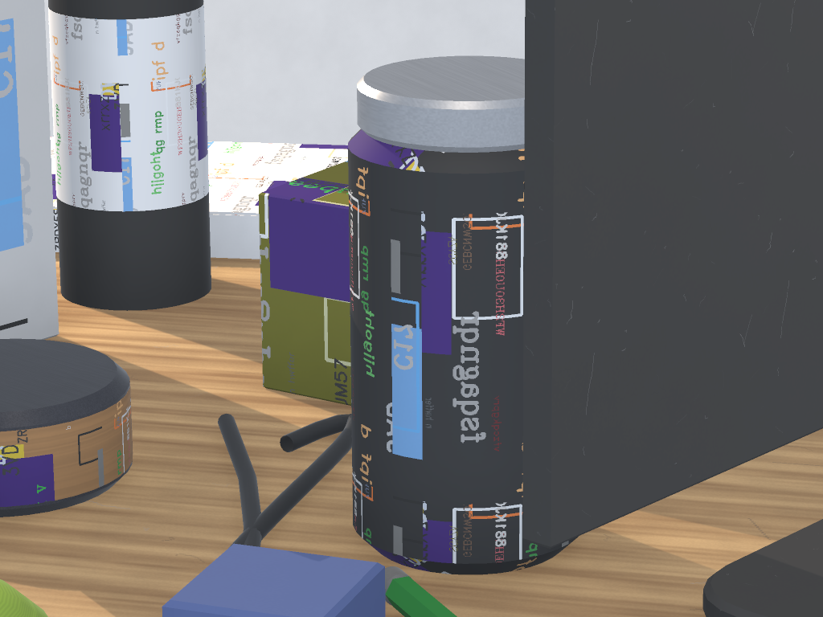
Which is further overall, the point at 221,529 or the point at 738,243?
the point at 221,529

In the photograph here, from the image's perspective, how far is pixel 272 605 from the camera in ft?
2.41

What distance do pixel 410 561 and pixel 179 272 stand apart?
29.4 centimetres

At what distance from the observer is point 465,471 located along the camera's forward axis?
0.85 m

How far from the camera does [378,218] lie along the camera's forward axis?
843 mm

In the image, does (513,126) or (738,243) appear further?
(513,126)

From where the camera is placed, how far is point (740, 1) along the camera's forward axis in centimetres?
64.9

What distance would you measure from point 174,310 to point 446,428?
301mm

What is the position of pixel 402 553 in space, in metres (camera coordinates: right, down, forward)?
(-0.003, 0.073, 0.868)

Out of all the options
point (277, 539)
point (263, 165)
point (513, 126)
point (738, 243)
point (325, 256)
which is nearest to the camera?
point (738, 243)

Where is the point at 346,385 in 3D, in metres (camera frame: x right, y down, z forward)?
(-0.023, 0.027, 1.018)

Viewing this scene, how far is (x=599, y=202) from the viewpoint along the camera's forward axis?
0.62 metres

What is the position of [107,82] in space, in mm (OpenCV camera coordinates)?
(-116, -86, 1105)

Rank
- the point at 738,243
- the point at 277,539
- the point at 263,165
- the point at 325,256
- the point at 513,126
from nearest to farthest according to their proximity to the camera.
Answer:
the point at 738,243 < the point at 513,126 < the point at 277,539 < the point at 325,256 < the point at 263,165

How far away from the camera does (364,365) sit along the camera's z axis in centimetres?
86.3

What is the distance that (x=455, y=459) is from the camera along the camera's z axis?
0.85 meters

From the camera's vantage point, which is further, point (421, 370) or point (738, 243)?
point (421, 370)

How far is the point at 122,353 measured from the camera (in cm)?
107.9

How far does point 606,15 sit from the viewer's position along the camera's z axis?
0.61 metres

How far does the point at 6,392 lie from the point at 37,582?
8.3cm

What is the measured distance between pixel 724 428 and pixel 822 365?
40 millimetres

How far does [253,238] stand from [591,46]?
0.59 meters

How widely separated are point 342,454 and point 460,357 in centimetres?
13.0
